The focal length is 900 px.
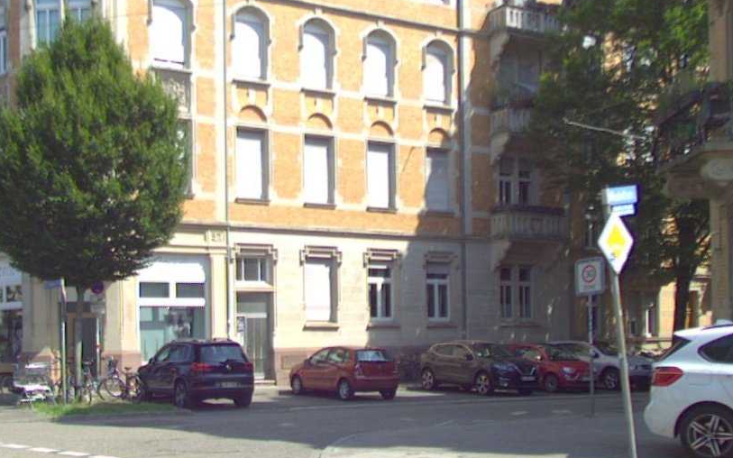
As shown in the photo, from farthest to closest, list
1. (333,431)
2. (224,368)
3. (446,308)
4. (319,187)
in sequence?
(446,308)
(319,187)
(224,368)
(333,431)

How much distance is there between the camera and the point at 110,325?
2629 centimetres

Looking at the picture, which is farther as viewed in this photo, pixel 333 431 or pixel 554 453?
pixel 333 431

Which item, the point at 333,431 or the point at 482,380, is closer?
the point at 333,431

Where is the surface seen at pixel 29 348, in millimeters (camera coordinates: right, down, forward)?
(-10260, 3475, 26209)

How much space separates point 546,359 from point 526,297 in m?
7.54

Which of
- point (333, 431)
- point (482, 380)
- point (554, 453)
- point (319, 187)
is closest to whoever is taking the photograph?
point (554, 453)

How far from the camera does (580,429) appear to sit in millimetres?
14685

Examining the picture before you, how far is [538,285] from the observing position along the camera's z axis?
36262mm

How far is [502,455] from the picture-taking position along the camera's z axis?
1174 cm

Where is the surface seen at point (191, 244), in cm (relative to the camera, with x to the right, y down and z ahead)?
(-550, 45, 2796)

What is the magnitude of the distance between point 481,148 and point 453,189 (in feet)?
6.66

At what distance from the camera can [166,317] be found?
27811 mm

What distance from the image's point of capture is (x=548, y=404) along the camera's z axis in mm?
23957

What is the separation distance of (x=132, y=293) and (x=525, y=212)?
50.7ft

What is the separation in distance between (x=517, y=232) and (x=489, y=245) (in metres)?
1.14

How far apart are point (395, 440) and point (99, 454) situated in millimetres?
4557

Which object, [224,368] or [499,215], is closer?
[224,368]

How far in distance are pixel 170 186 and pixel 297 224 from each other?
9.91 m

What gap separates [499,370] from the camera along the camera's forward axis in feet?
86.8

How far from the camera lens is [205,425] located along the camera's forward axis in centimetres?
1655

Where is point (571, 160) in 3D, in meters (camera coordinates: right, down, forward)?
(8.08, -2.60, 38.23)

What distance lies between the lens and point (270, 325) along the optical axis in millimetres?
29574
